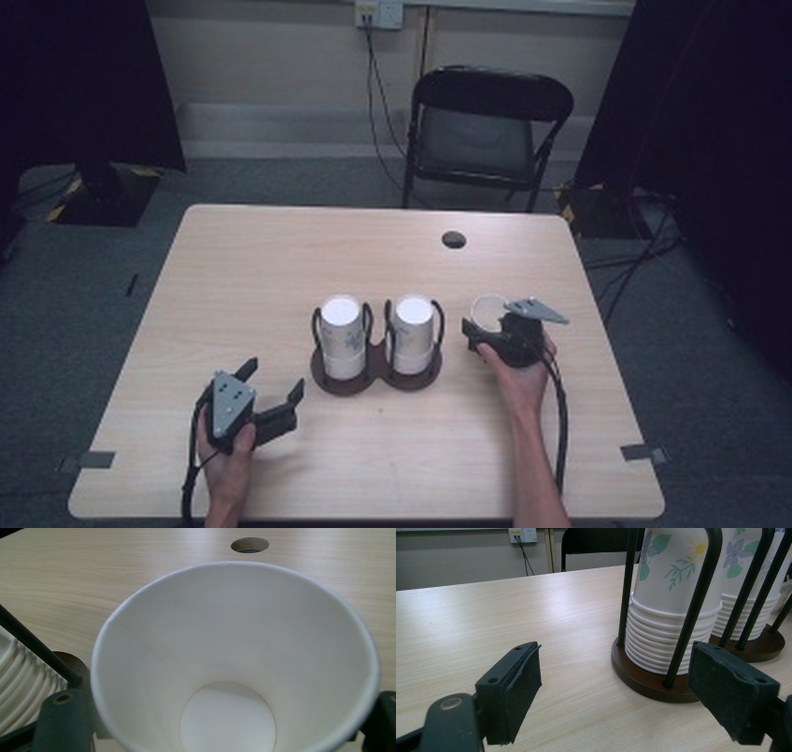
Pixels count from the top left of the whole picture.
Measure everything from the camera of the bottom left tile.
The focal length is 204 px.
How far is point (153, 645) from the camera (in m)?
0.087
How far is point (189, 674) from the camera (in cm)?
10.8
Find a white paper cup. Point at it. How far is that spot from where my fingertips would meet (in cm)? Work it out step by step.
Where the fingertips would meet: at (213, 651), depth ~ 11.2 cm
White paper cup: at (234, 668), depth ~ 11.4 cm
Forward = object depth - fingertip depth = 11.4 - 11.2 = 0.2 cm
Right of the fingertips ~ 1.2 cm
Down from the fingertips ~ 1.0 cm
Total distance = sqrt(forward**2 + right**2 + down**2) = sqrt(0.2**2 + 1.2**2 + 1.0**2) = 1.6 cm
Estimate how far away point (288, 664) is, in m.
0.087
